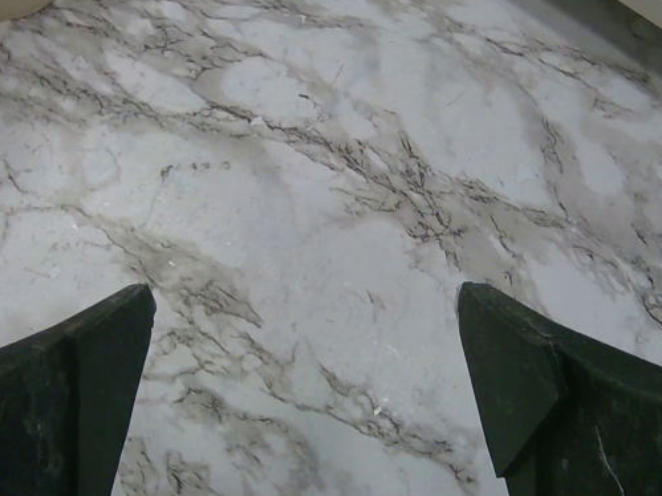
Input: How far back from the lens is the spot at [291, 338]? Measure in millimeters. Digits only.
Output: 293
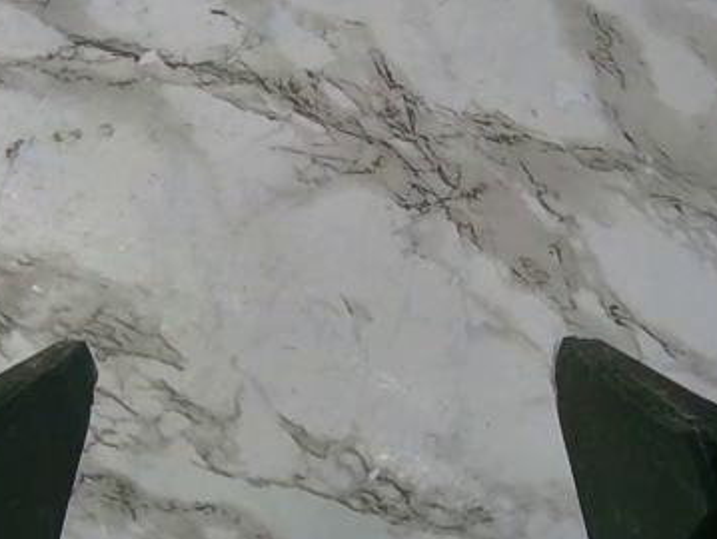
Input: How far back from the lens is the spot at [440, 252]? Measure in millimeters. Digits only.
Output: 310
